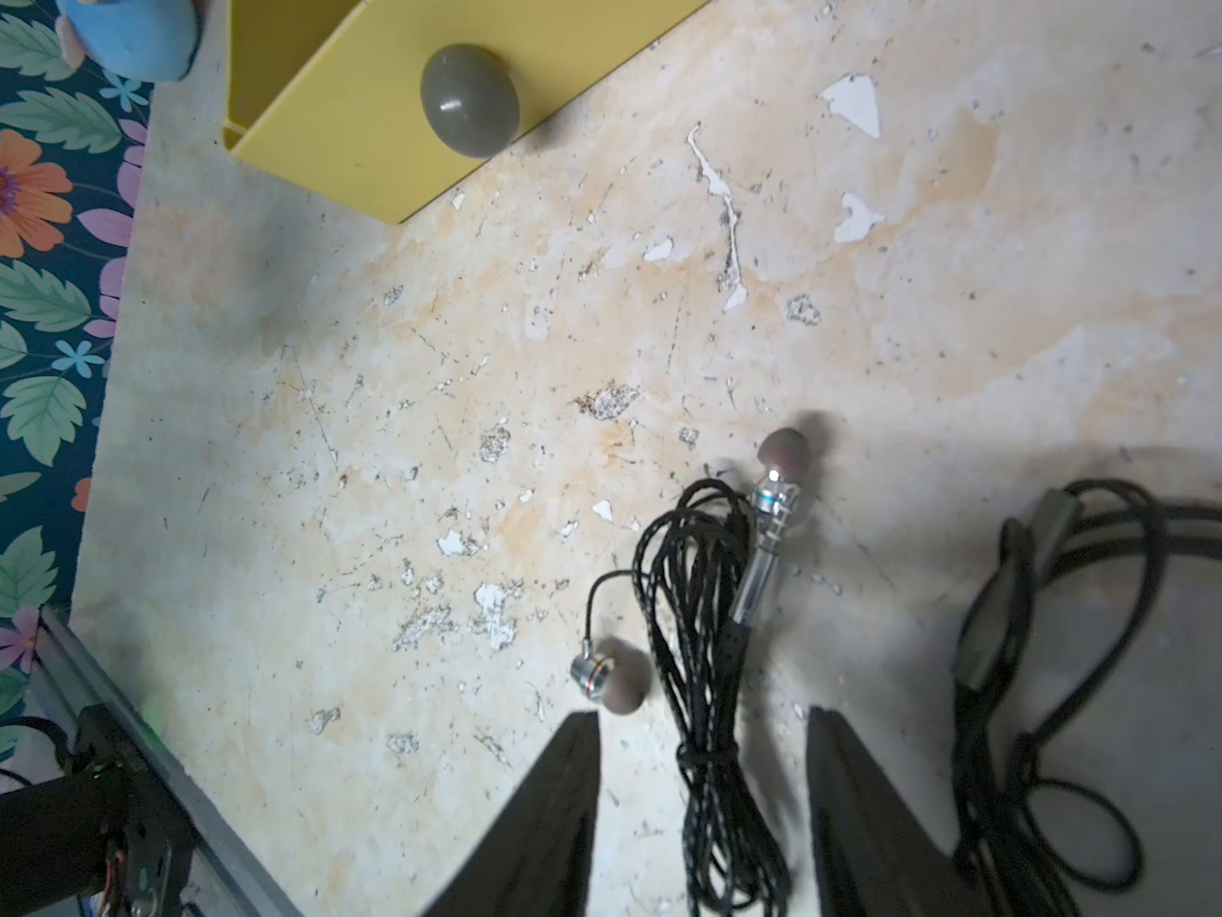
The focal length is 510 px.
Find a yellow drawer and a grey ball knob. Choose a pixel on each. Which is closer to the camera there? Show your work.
Yellow drawer: pixel (324, 112), depth ≈ 17.3 cm
Grey ball knob: pixel (467, 93), depth ≈ 15.1 cm
Comparison: 15.1 < 17.3
Closer: grey ball knob
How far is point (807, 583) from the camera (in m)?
0.12
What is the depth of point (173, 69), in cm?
41.4
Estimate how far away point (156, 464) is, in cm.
37.8
